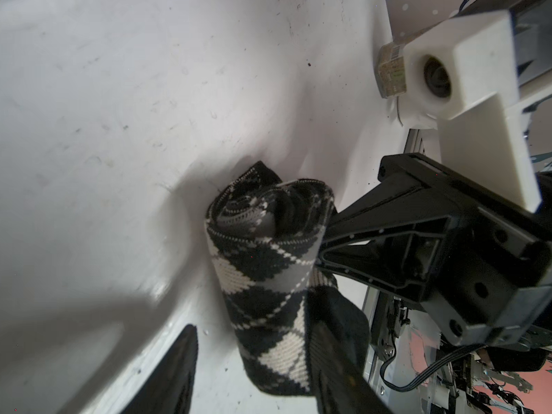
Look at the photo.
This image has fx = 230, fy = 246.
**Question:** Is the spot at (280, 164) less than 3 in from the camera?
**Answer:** No

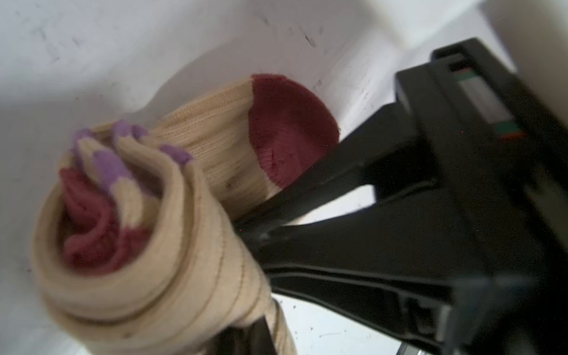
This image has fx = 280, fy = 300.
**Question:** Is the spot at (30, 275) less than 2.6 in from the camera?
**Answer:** No

